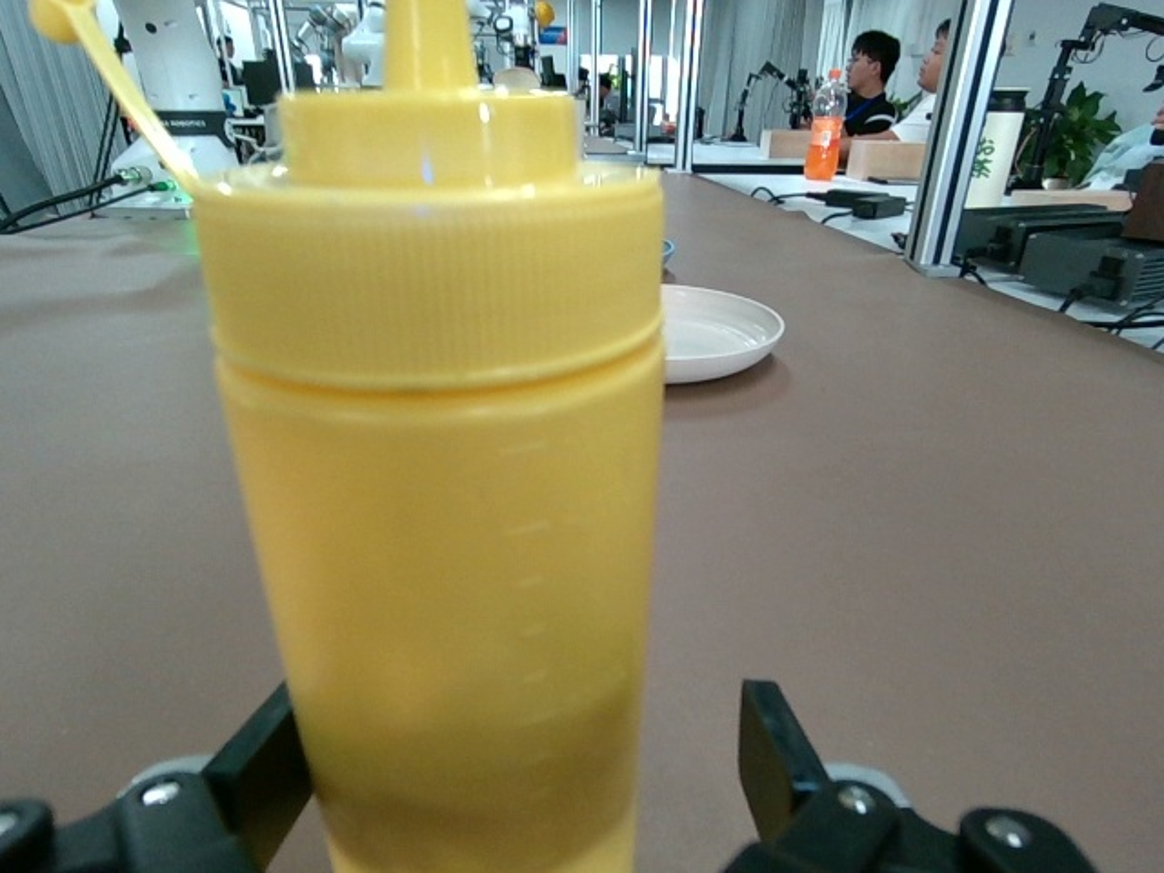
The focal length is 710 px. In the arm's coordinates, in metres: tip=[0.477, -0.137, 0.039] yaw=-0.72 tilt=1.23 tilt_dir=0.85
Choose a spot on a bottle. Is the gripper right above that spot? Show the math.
Bottle: at (442, 377)
Where the gripper would land: (545, 823)
Offset right in the image ≈ -0.006 m
Offset up in the image ≈ -0.045 m (measured in the arm's xy plane; from this camera angle, the point appears above the landing spot)
Image right, in the arm's axes = (cos(yaw), sin(yaw)) = (cos(-0.72), sin(-0.72)) = (0.752, -0.659)
Image up, in the arm's axes = (-sin(yaw), cos(yaw)) = (0.659, 0.752)
Move = offset right * image right + offset up * image up = -0.006 * (0.752, -0.659) + (-0.045) * (0.659, 0.752) = (-0.034, -0.030) m
New position = tip + move = (0.477, -0.137) + (-0.034, -0.030) = (0.443, -0.167) m
Distance to move = sqrt((-0.034)^2 + (-0.030)^2) = 0.045 m
Lined up (within 0.02 m)? 0.045 >= 0.02, so no
